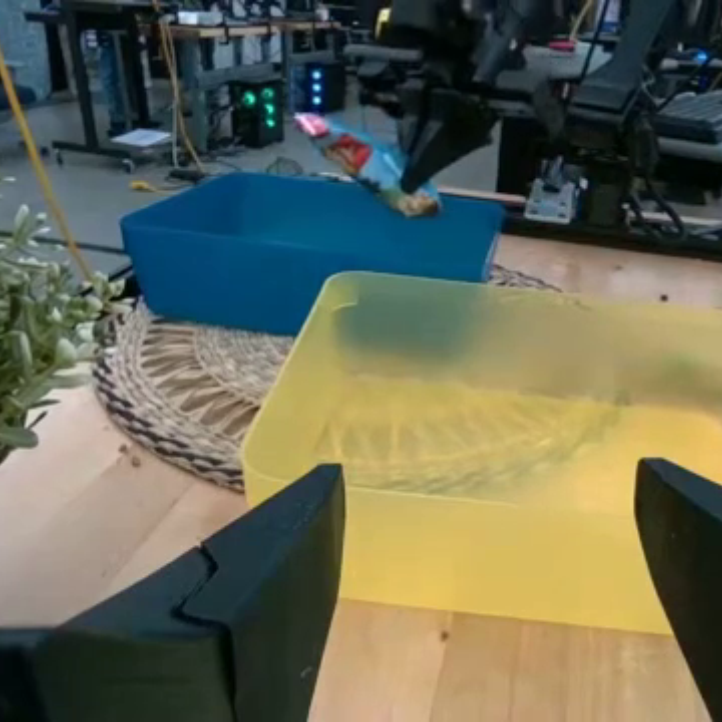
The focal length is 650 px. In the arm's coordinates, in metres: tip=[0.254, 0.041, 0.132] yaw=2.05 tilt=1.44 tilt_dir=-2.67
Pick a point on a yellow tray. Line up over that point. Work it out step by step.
Yellow tray: at (490, 398)
Spot straight below the gripper: below the image
Offset right in the image ≈ 0.040 m
Offset up in the image ≈ 0.268 m
Image right, in the arm's axes = (cos(yaw), sin(yaw)) = (cos(2.05), sin(2.05)) = (-0.461, 0.887)
Image up, in the arm's axes = (-sin(yaw), cos(yaw)) = (-0.887, -0.461)
Move = offset right · image right + offset up · image up = 0.040 · (-0.461, 0.887) + 0.268 · (-0.887, -0.461) = (-0.256, -0.088) m
New position = tip + move = (0.254, 0.041) + (-0.256, -0.088) = (-0.002, -0.047) m
Length of the move = √((-0.256)² + (-0.088)²) = 0.271 m
Lined up already (within 0.02 m)? 0.271 ≥ 0.02, so no
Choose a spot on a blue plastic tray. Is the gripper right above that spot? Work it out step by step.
Blue plastic tray: at (241, 243)
Spot straight below the gripper: below the image
Offset right in the image ≈ -0.129 m
Offset up in the image ≈ 0.327 m
Image right, in the arm's axes = (cos(yaw), sin(yaw)) = (cos(2.05), sin(2.05)) = (-0.461, 0.887)
Image up, in the arm's axes = (-sin(yaw), cos(yaw)) = (-0.887, -0.461)
Move = offset right · image right + offset up · image up = -0.129 · (-0.461, 0.887) + 0.327 · (-0.887, -0.461) = (-0.231, -0.265) m
New position = tip + move = (0.254, 0.041) + (-0.231, -0.265) = (0.023, -0.224) m
Length of the move = √((-0.231)² + (-0.265)²) = 0.352 m
Lined up (within 0.02 m)? 0.352 ≥ 0.02, so no
